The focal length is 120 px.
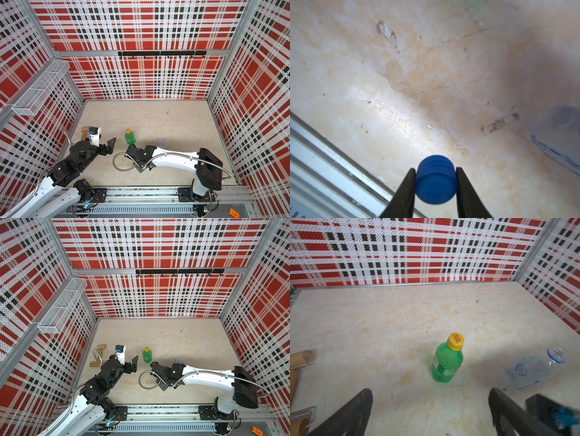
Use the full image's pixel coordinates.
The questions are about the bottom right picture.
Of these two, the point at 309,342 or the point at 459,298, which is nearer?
the point at 309,342

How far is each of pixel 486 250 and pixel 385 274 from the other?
1.732 feet

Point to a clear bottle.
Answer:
(532, 369)

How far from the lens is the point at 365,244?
1.530 feet

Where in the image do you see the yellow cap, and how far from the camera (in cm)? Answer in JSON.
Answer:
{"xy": [456, 341], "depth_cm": 22.2}

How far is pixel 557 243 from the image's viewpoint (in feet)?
2.035

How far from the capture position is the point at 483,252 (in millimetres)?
653

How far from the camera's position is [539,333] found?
0.511m

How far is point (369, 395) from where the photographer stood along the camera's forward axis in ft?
0.285

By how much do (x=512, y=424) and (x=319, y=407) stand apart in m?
0.364

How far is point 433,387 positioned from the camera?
319 millimetres

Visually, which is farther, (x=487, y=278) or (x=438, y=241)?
(x=487, y=278)

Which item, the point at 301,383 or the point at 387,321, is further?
the point at 387,321

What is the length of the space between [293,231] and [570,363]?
1.007m

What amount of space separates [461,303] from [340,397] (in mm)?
510

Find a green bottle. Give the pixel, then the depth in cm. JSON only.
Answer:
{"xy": [447, 363], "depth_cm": 25.0}

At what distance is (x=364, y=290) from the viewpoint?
1.692 feet

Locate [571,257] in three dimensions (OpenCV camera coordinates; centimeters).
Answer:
(62.7, -30.0, 58.4)

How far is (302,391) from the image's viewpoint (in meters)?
0.269

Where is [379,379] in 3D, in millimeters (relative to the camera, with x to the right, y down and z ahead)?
(-143, 126, 310)
